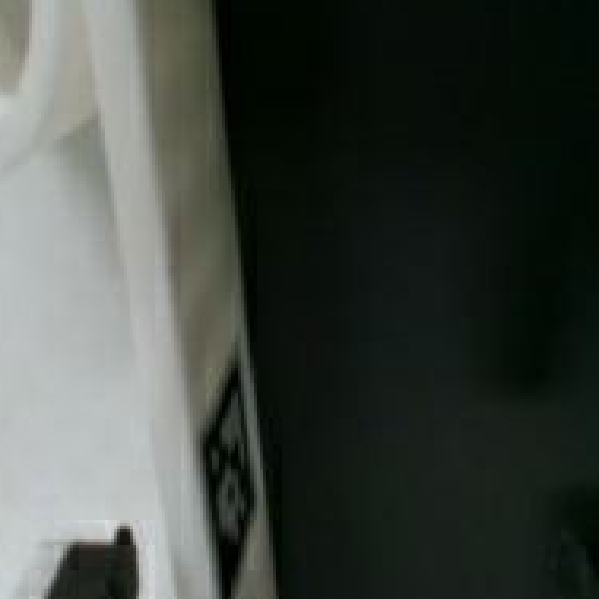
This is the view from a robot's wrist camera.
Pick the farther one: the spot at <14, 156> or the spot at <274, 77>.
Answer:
spot at <274, 77>
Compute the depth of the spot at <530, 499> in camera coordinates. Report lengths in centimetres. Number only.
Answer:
10.6
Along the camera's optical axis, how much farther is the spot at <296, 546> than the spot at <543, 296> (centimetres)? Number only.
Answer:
2.1
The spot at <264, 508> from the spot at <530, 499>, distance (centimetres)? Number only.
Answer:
5.8
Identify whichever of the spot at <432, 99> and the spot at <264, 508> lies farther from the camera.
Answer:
spot at <264, 508>
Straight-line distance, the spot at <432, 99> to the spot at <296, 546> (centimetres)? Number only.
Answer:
6.4
